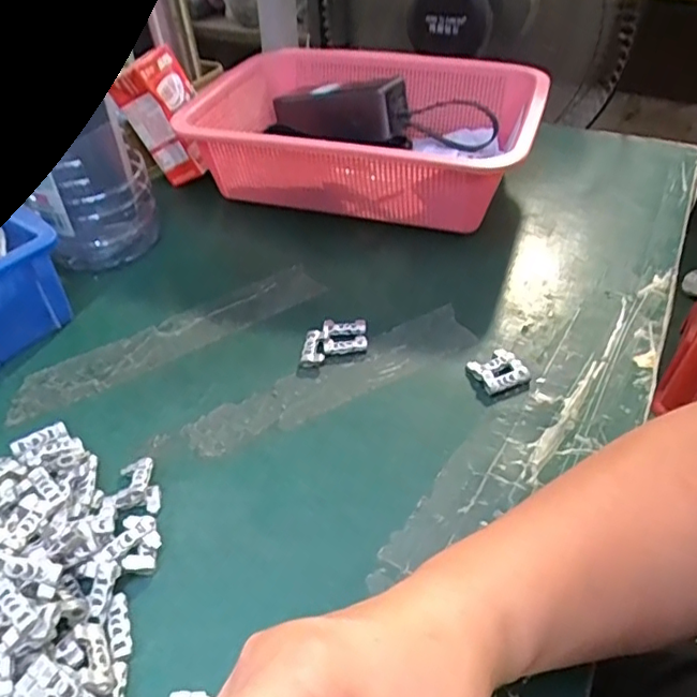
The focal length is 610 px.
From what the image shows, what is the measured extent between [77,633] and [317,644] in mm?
155

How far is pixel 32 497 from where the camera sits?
30.8 centimetres

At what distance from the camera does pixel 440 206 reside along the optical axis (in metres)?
0.486

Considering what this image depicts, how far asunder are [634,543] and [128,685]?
0.218 metres

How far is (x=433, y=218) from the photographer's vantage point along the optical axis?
502 millimetres

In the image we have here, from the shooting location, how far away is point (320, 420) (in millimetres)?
371

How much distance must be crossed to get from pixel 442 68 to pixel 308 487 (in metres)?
0.438

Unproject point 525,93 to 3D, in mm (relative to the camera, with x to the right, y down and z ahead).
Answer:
(154, -221, 529)

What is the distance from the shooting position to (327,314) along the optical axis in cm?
44.0

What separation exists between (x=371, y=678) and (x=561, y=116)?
721 mm

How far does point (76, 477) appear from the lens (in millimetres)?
325

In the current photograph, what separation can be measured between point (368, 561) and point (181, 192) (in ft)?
1.371

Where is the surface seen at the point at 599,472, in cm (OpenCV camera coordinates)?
(11.2, 5.5, 27.1)

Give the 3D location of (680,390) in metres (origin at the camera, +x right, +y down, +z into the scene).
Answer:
(0.734, 0.094, 1.347)

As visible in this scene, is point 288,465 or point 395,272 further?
point 395,272

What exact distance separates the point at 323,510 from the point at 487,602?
0.443 feet

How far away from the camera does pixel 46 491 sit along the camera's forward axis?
1.034 feet

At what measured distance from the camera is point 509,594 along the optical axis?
8.22 inches

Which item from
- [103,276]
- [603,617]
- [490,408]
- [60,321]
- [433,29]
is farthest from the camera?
[433,29]

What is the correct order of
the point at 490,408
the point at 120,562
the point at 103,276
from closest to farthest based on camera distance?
the point at 120,562 → the point at 490,408 → the point at 103,276

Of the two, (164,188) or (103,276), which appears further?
(164,188)

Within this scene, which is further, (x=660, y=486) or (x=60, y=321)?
(x=60, y=321)

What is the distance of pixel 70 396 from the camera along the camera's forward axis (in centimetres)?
39.4
